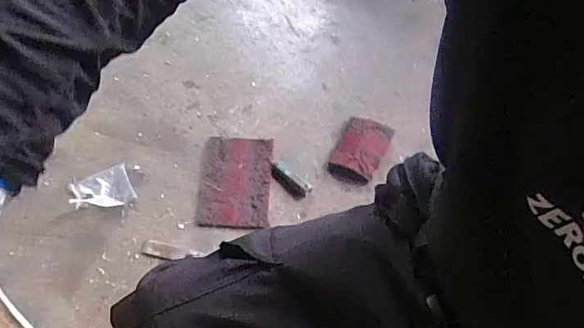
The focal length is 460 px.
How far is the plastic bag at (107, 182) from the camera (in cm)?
101.0
